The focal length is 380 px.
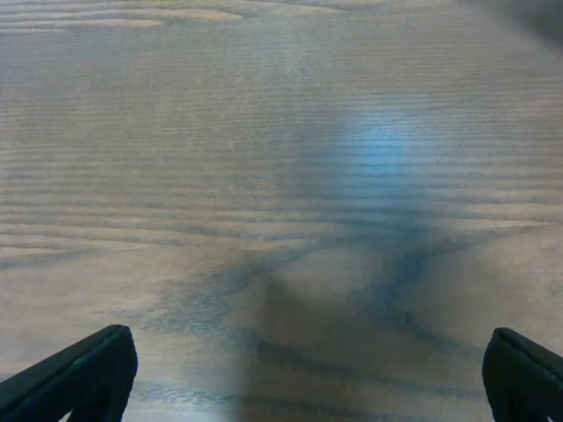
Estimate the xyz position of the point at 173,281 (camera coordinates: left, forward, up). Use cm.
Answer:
(5.8, 21.0, -3.8)

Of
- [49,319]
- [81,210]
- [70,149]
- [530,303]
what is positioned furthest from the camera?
[70,149]

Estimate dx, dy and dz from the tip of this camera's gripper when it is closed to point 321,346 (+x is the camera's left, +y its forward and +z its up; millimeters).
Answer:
(-15, 92, -33)

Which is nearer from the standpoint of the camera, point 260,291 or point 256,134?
point 260,291

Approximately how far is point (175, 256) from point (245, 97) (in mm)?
115

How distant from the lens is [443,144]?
22.6 centimetres

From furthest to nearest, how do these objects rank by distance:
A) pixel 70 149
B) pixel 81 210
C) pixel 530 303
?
1. pixel 70 149
2. pixel 81 210
3. pixel 530 303

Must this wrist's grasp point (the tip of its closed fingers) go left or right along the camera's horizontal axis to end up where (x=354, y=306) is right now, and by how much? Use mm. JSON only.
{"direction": "right", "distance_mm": 33}

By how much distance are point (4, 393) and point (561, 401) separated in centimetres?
9.5

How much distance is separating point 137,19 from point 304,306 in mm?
257

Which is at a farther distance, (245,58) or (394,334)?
(245,58)

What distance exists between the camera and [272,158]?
0.23 meters

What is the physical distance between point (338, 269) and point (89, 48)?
250 millimetres

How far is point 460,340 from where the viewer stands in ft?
0.59

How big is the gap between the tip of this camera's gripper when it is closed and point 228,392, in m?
0.11

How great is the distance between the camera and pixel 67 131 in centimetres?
26.2

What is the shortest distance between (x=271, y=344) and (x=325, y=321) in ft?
0.10

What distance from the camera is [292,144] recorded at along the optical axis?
23.8 cm

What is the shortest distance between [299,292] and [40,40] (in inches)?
11.13

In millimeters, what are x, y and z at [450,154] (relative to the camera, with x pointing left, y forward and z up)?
(-102, 223, 34)

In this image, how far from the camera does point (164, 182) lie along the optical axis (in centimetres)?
23.7

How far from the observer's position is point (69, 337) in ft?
0.67

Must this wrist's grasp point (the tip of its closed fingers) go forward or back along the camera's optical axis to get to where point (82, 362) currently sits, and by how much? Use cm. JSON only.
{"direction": "back", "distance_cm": 1.7}

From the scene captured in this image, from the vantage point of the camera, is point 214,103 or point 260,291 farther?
point 214,103

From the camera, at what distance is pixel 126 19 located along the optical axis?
304mm

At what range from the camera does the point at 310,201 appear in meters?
0.22

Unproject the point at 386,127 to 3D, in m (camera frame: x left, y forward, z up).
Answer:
(-0.066, 0.236, 0.053)
